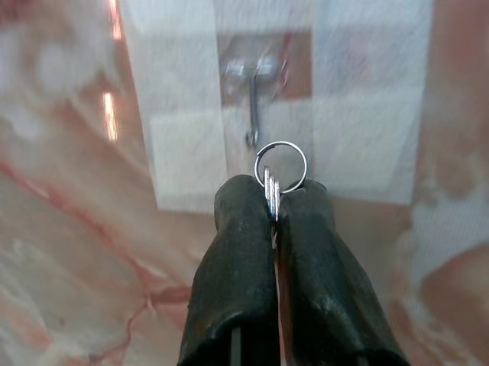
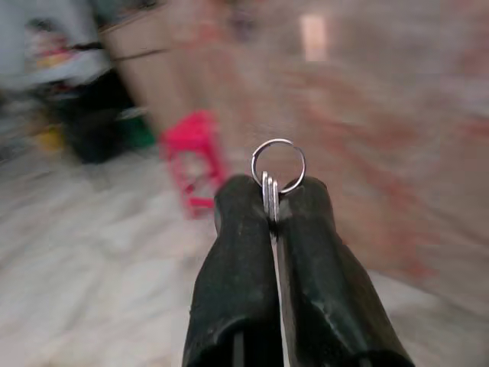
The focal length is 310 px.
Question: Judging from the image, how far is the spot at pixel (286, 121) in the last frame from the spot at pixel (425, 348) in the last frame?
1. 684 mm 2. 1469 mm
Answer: 1

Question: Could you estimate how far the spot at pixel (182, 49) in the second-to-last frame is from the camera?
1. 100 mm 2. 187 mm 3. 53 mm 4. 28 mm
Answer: 1

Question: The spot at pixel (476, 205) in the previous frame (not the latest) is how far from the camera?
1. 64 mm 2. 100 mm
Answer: 2

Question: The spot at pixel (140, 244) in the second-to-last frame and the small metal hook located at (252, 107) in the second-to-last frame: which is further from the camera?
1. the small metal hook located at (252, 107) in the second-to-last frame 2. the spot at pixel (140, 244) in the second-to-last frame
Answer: 2

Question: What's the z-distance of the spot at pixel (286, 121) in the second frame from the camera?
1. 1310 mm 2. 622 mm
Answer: 2

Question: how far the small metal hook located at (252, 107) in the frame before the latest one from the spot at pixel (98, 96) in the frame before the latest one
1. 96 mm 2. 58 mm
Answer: 2

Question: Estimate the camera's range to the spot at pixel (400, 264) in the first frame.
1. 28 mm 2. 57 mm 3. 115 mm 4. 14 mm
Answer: 3

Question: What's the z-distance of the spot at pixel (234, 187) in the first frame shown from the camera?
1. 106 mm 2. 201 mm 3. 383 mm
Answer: 1

